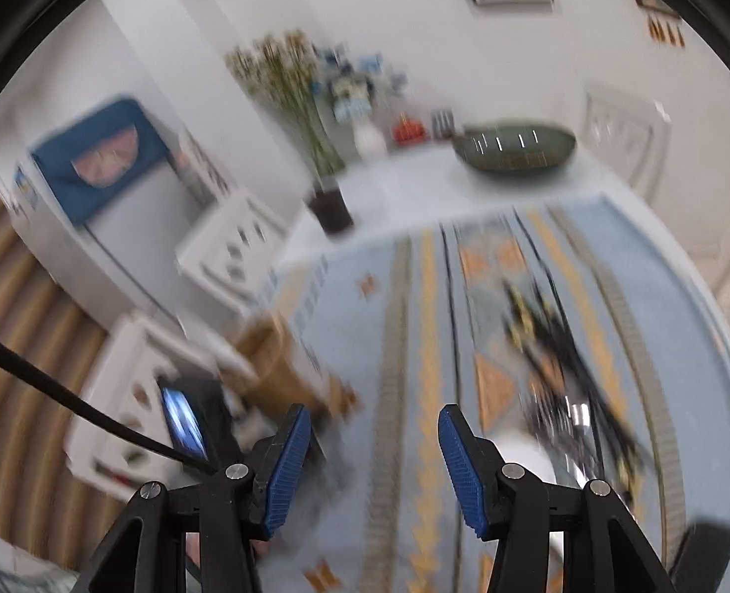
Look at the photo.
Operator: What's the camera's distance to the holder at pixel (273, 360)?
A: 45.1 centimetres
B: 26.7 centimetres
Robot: B
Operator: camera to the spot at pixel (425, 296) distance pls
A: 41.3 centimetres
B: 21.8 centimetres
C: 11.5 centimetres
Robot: A
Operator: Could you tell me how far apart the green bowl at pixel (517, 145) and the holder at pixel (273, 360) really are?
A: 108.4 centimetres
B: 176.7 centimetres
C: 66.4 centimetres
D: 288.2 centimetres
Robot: C
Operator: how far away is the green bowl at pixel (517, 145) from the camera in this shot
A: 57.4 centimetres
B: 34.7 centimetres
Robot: A
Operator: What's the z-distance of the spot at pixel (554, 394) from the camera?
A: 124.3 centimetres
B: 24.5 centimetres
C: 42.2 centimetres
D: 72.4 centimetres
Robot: B
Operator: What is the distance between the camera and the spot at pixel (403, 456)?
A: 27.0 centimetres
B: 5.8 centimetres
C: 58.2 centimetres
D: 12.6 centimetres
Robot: A
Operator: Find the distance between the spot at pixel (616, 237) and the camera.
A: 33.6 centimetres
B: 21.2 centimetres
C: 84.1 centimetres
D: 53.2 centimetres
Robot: A
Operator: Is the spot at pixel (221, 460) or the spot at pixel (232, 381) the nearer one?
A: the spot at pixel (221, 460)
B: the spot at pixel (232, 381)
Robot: A
